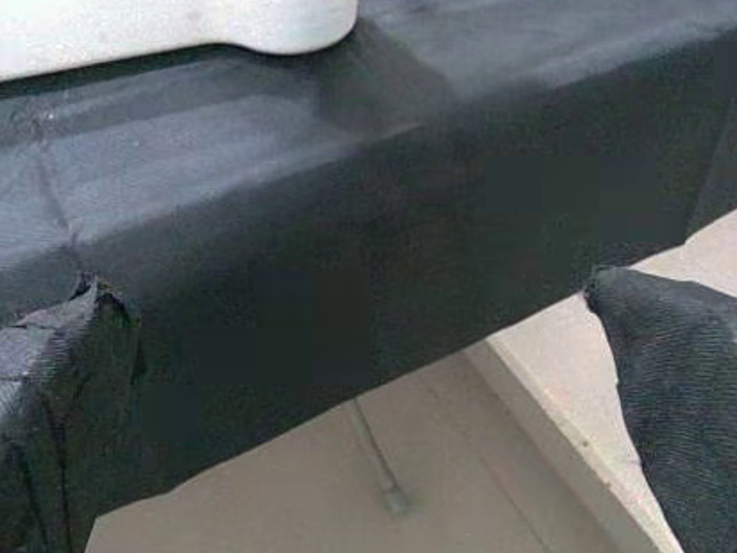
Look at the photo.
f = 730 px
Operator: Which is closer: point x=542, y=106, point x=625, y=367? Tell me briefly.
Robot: Weighing point x=542, y=106 against point x=625, y=367 for camera distance, the nearer is point x=625, y=367.
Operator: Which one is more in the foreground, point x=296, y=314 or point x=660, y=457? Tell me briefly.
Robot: Of point x=296, y=314 and point x=660, y=457, the lower depth value goes to point x=660, y=457.
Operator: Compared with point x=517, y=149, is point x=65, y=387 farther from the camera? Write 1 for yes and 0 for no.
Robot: 0
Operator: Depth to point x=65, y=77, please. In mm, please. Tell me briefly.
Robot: Point x=65, y=77 sits 269 mm from the camera.
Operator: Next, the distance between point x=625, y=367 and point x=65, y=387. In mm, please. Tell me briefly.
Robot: Point x=625, y=367 and point x=65, y=387 are 70 mm apart.
